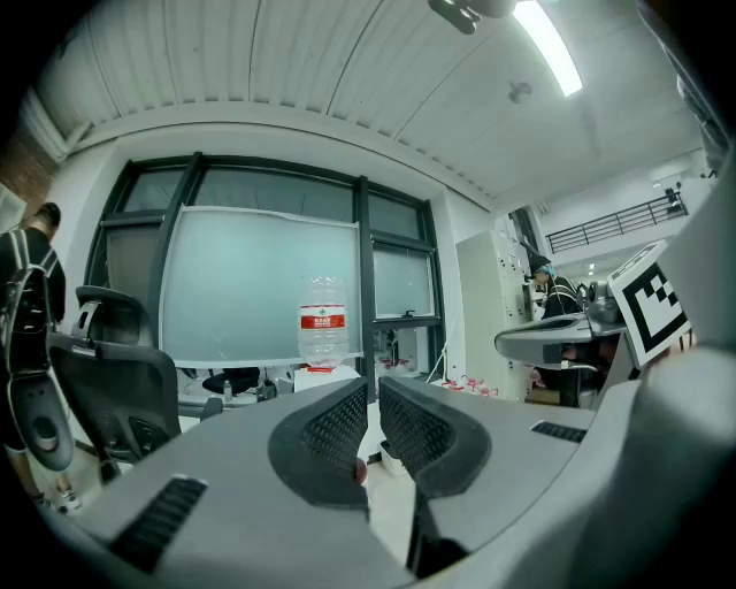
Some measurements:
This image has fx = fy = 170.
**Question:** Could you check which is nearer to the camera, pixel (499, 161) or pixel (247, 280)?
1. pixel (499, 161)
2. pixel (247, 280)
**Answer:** 2.

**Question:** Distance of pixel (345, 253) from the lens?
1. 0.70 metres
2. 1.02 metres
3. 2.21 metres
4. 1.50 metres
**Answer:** 4.

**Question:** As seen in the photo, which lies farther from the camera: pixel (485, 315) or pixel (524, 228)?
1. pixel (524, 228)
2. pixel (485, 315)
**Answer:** 1.

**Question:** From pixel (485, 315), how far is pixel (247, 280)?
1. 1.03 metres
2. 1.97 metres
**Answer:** 2.

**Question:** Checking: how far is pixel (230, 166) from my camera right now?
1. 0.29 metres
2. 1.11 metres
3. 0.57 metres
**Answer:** 2.

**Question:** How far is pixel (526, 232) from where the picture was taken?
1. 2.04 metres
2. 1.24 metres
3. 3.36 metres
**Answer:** 3.

